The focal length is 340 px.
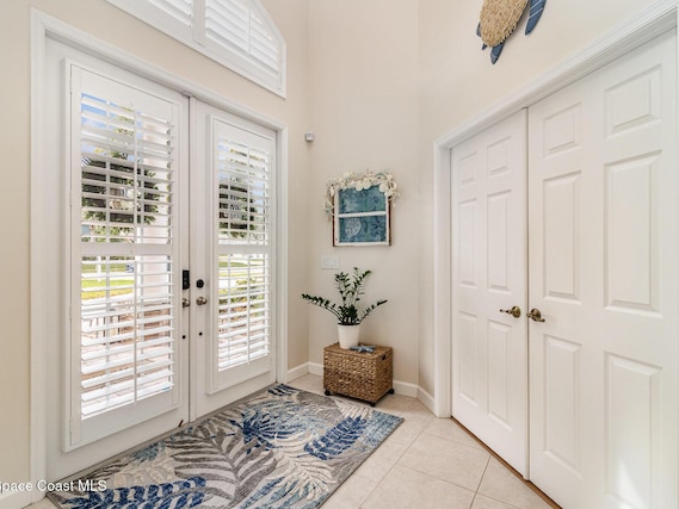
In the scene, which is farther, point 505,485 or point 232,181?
point 232,181

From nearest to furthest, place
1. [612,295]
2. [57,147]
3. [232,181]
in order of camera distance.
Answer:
[612,295]
[57,147]
[232,181]

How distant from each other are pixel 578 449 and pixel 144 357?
2.37m

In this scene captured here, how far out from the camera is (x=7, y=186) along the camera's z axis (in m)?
1.51

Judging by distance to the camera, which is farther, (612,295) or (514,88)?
(514,88)

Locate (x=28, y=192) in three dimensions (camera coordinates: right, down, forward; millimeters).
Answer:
(-1524, -303, 1575)

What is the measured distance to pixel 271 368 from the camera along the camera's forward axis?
3038 mm

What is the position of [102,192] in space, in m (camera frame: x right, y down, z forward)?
(-1.38, -0.36, 1.89)

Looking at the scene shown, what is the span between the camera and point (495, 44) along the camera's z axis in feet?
6.35

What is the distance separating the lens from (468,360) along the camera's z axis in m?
2.38

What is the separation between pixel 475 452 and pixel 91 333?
2.38m

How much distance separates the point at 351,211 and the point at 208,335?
163 centimetres

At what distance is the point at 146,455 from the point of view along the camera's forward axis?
1967 mm

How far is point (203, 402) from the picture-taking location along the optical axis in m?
2.45

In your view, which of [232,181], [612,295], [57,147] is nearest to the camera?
[612,295]

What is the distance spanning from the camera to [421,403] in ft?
9.13

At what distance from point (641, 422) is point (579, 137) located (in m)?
1.20

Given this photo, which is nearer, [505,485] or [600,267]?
[600,267]

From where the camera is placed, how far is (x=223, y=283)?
2.59 metres

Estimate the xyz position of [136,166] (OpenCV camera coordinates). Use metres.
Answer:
(-1.25, -0.54, 2.01)

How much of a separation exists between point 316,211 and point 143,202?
1669 millimetres

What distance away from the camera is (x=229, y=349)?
2629mm

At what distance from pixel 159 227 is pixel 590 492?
2662 millimetres
